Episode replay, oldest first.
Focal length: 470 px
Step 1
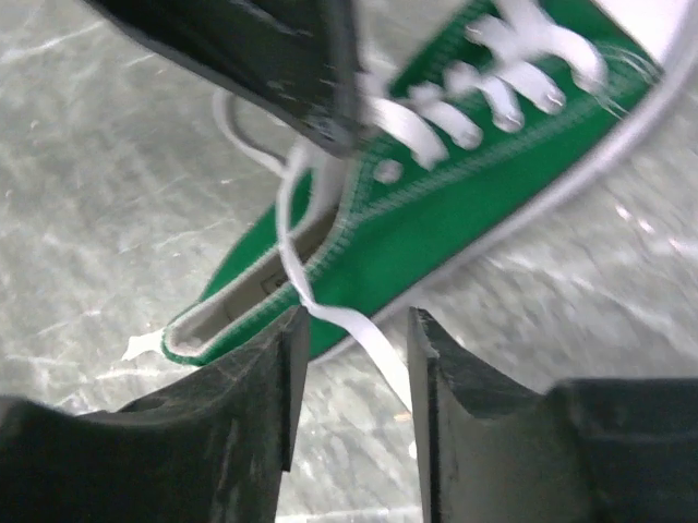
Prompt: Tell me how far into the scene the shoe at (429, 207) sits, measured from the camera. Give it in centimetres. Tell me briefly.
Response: Approximately 18.5 cm.

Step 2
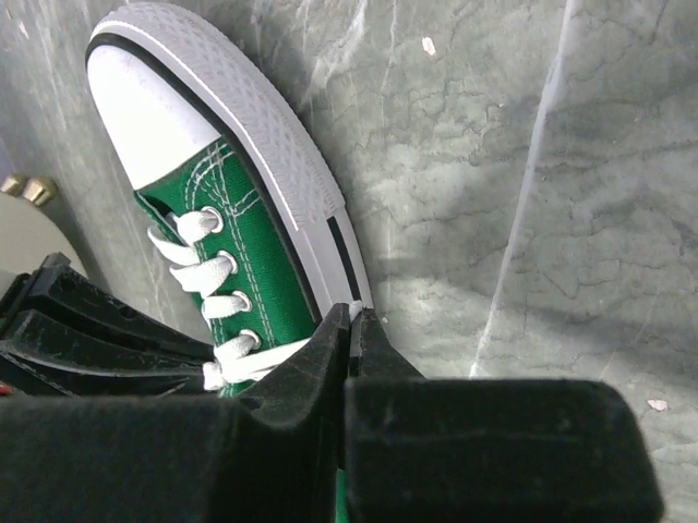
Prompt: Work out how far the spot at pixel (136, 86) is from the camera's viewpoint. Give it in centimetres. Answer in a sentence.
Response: It's about 15.7 cm away.

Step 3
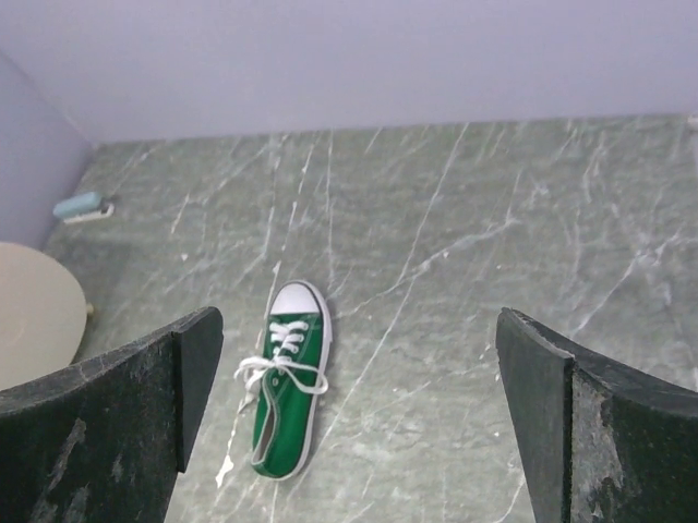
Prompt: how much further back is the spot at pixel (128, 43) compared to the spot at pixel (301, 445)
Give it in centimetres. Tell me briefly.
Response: Estimated 21.8 cm.

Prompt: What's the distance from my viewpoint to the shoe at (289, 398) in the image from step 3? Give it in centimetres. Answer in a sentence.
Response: That's 59.0 cm.

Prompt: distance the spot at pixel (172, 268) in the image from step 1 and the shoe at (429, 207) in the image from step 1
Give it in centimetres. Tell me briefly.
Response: About 15.1 cm.

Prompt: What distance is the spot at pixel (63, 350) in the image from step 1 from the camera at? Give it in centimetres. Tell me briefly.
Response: Roughly 28.1 cm from the viewpoint.

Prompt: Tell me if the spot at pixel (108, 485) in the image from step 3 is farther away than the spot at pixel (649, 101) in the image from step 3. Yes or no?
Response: No.

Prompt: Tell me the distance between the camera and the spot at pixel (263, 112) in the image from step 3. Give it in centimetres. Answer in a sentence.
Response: Its depth is about 86.9 cm.

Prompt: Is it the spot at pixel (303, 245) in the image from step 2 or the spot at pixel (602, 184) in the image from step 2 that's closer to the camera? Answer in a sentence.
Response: That would be the spot at pixel (602, 184) in the image from step 2.

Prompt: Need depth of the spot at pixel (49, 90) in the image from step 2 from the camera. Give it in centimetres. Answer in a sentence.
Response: The camera is 36.4 cm from the spot at pixel (49, 90) in the image from step 2.

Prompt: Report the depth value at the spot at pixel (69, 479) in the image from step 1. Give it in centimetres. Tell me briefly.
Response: 4.6 cm or so.

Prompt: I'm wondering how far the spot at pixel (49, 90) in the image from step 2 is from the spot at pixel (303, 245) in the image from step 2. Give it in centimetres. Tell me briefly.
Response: Just about 31.8 cm.

